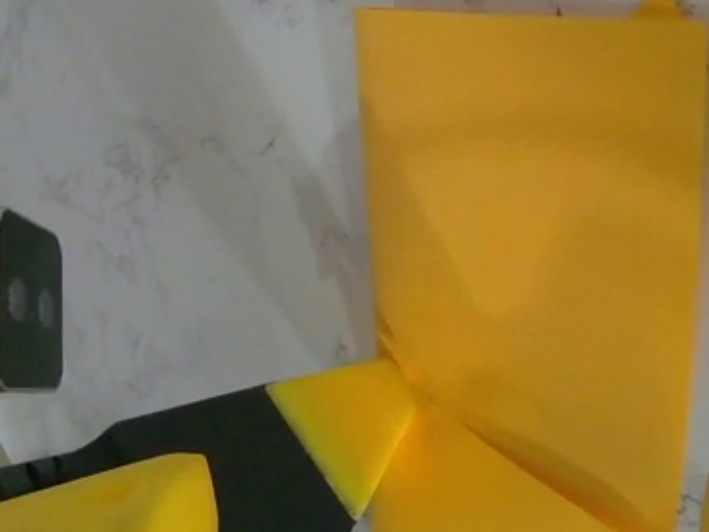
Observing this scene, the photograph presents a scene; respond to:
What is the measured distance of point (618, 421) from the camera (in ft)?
0.497

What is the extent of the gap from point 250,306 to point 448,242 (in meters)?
0.127

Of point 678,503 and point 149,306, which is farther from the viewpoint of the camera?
point 149,306

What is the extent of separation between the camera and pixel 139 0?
12.44 inches

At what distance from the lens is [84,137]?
41.0 cm

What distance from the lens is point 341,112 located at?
213 mm

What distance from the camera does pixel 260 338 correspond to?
11.22 inches

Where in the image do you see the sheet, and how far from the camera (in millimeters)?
(534, 236), 155 millimeters

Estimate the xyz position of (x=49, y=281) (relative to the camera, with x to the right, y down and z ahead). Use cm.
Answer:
(-7.8, 0.4, 21.1)

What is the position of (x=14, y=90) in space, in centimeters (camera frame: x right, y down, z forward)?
(-21.6, -11.3, 51.3)

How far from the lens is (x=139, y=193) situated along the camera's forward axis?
1.182 ft

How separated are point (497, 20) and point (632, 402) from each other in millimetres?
81

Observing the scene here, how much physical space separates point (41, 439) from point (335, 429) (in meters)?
0.553

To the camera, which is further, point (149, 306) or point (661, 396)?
point (149, 306)

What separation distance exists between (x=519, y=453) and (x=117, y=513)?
116mm

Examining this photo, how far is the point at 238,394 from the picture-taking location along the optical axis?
173 mm

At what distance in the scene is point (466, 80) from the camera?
0.523ft

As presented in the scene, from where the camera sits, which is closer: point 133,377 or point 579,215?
point 579,215
